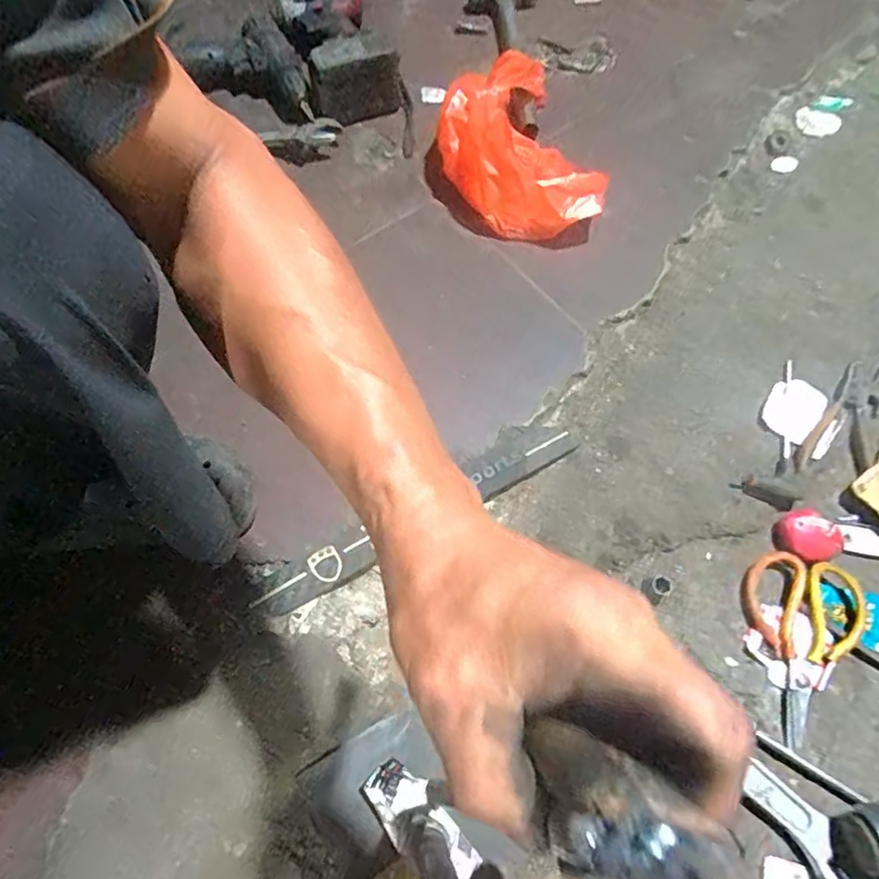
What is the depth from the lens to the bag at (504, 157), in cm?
67.4
